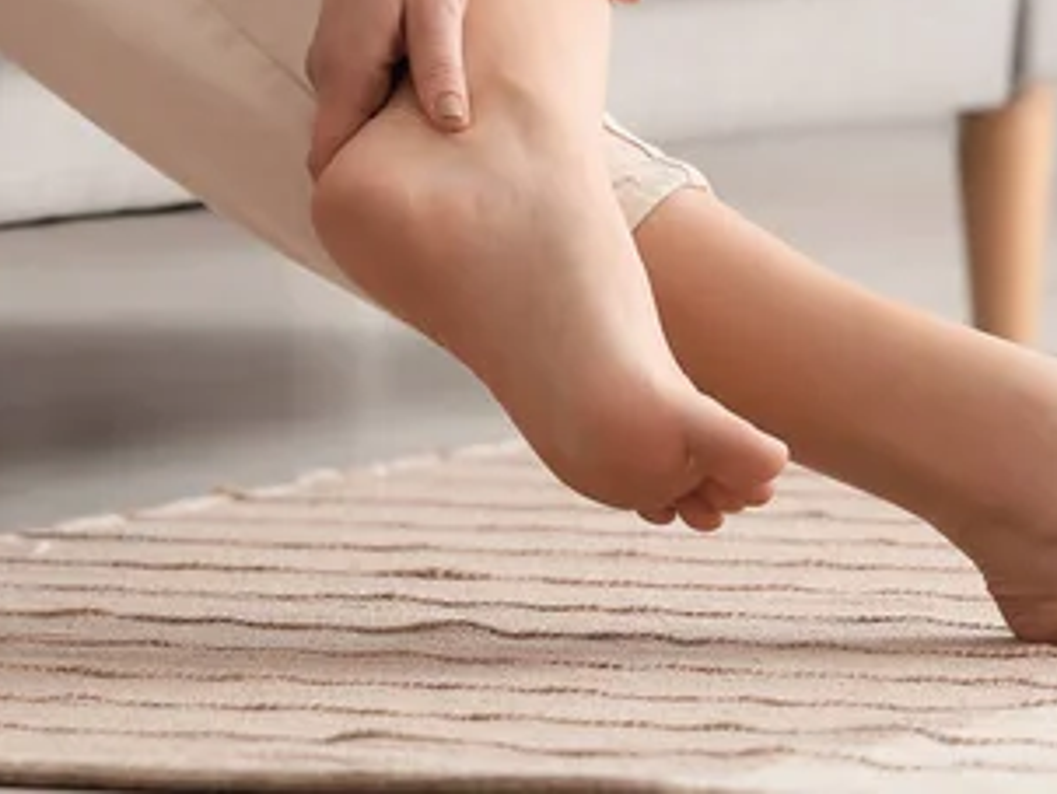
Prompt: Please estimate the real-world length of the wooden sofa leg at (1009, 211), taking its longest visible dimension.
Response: ~0.14 m

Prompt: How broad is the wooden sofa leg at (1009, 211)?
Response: ~0.05 m

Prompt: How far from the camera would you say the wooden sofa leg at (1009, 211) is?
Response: ~3.35 m

